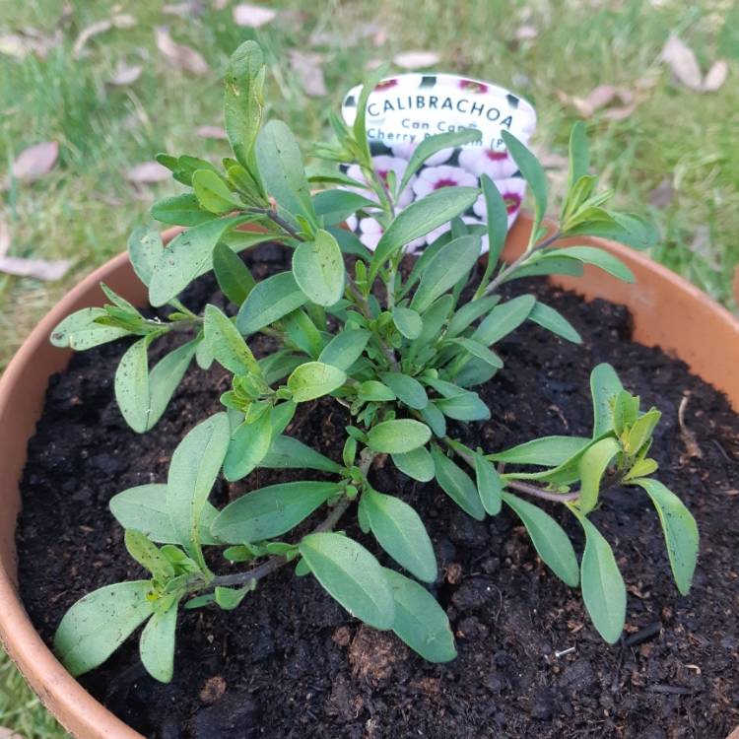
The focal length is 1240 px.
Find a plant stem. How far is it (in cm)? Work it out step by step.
Position in the image: (279, 559)
Edges: (200, 588), (375, 454)
Size in pixels = √((375 − 200)² + (588 − 454)²) = 220 px
Physical size ≈ 6.2 cm
Distance = focal length × physical size / size in pixels = 1240 × 6.2 / 220 = 34.9 cm
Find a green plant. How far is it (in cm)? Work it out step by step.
Position in the image: (363, 371)
Edges: (111, 504), (653, 238)
Size in pixels = √((653 − 111)² + (504 − 238)²) = 604 px
Physical size ≈ 16.8 cm
Distance = focal length × physical size / size in pixels = 1240 × 16.8 / 604 = 34.5 cm
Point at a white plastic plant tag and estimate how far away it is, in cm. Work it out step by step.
Position in the image: (432, 116)
Edges: (349, 167), (530, 136)
Size in pixels = √((530 − 349)² + (167 − 136)²) = 184 px
Physical size ≈ 6.3 cm
Distance = focal length × physical size / size in pixels = 1240 × 6.3 / 184 = 42.5 cm
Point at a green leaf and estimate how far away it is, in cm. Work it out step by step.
Position in the image: (196, 478)
Edges: (180, 543), (210, 417)
Size in pixels = √((210 − 180)² + (543 − 417)²) = 130 px
Physical size ≈ 3.4 cm
Distance = focal length × physical size / size in pixels = 1240 × 3.4 / 130 = 32.4 cm
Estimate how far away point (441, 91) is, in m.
0.42
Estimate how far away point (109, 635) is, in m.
0.33
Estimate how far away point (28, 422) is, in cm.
40.6
